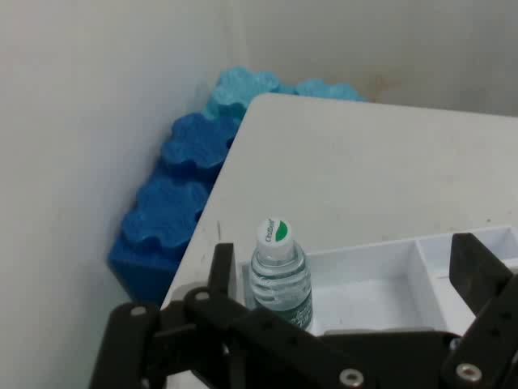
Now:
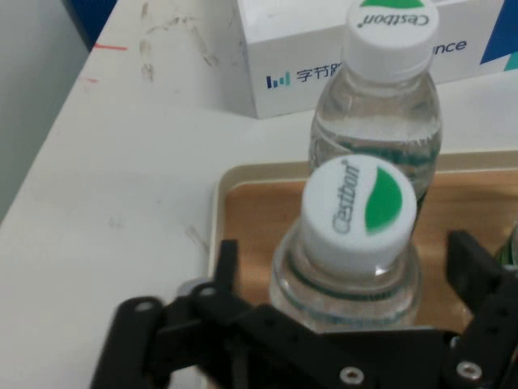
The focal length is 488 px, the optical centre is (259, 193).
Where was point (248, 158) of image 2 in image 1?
out of view
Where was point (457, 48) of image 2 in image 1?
out of view
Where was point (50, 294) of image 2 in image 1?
out of view
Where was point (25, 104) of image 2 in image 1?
[67, 370]
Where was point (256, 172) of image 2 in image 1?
out of view
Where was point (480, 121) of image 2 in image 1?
out of view
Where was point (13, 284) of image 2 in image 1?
out of view
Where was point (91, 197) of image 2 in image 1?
out of view
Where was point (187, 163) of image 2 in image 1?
out of view
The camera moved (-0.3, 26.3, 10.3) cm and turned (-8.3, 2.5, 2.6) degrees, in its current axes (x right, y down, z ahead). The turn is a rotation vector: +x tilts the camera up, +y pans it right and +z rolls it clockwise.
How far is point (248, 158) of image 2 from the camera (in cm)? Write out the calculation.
In image 1: out of view, so can't triangulate
Depth by eye: about 38.2 cm
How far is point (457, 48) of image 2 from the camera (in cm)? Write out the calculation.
In image 1: out of view, so can't triangulate
Depth by eye: about 37.4 cm
